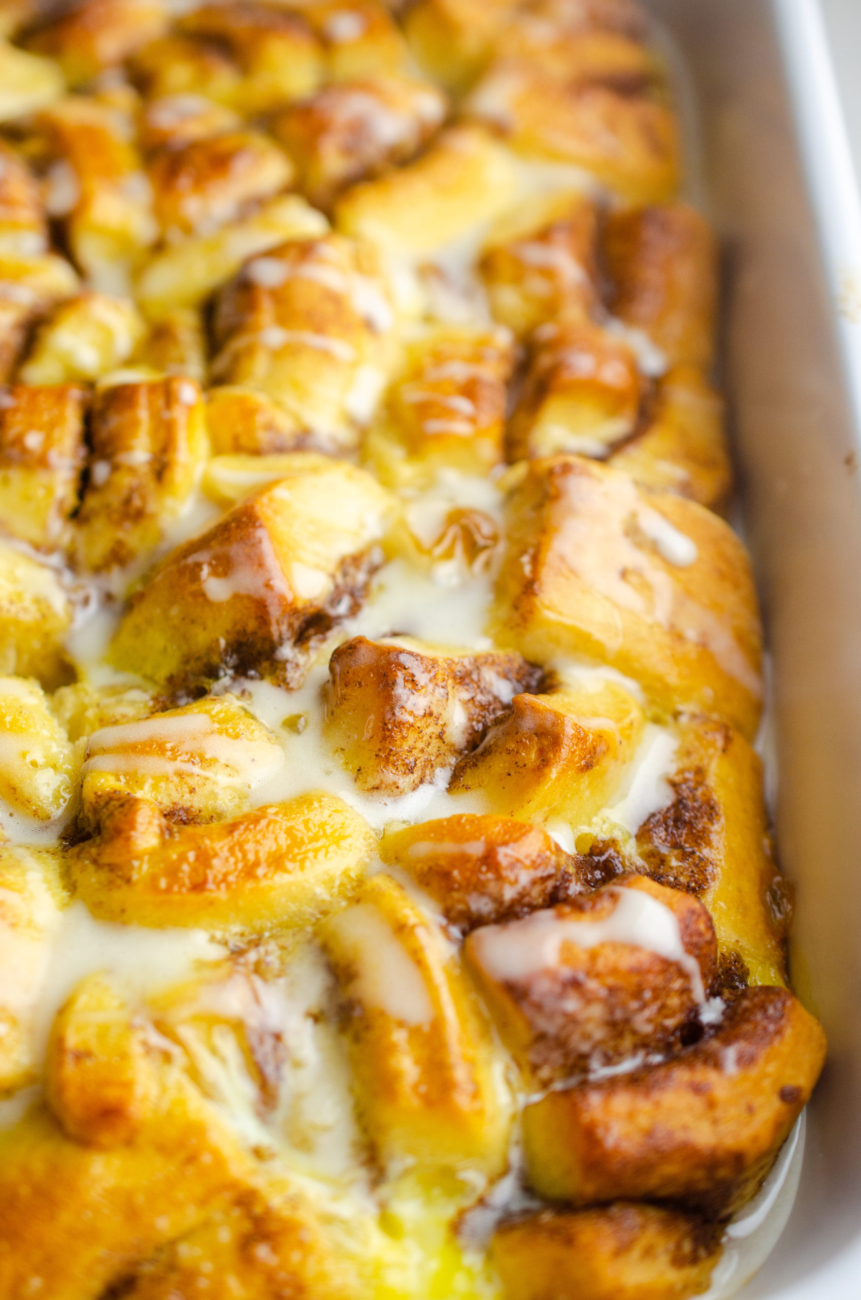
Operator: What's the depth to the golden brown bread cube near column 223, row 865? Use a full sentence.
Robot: The golden brown bread cube near column 223, row 865 is at a depth of 10.8 in.
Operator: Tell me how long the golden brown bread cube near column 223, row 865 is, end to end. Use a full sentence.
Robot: Measured along its longest side, the golden brown bread cube near column 223, row 865 is about 1.9 in.
